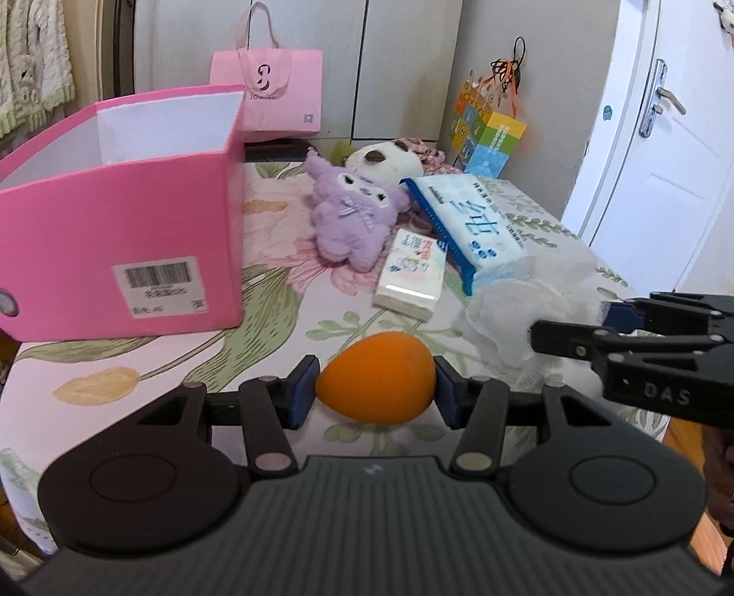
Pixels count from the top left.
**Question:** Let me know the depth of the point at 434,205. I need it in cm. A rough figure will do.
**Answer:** 29 cm

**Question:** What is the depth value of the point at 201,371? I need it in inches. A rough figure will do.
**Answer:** 7 in

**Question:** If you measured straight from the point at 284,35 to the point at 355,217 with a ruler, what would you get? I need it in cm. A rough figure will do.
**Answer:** 89 cm

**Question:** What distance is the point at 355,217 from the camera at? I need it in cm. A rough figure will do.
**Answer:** 26 cm

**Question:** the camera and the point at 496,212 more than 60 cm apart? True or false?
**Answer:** False

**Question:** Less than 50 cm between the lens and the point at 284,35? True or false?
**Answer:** False

